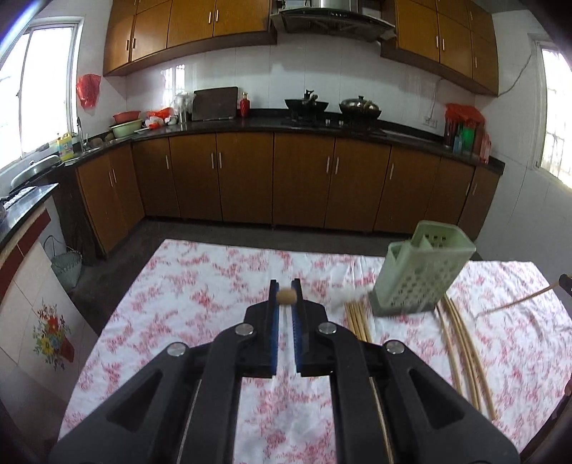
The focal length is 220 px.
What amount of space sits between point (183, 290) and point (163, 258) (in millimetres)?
105

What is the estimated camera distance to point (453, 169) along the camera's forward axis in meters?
1.208

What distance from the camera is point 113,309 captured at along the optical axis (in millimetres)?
908

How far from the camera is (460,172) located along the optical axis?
121.0 centimetres

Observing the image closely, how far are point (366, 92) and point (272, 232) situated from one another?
4.658 ft

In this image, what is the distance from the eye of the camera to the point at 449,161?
3.898 ft

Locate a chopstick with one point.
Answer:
(286, 297)

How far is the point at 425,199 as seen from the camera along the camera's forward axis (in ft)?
4.497

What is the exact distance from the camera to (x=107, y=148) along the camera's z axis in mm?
1075

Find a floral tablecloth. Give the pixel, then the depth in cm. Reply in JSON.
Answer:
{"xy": [186, 286], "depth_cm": 34.2}

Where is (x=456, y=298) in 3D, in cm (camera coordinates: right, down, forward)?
(34.5, 13.2, 32.6)

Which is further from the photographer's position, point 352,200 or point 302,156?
point 352,200

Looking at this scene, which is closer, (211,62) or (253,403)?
(253,403)

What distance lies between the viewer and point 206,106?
5.210 feet

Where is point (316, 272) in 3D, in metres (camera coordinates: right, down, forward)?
(0.058, 0.071, 0.392)

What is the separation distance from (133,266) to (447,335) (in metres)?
1.607

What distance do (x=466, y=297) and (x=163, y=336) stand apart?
55.5 centimetres

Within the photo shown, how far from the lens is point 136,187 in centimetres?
148.0

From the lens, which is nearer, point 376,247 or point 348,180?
point 348,180
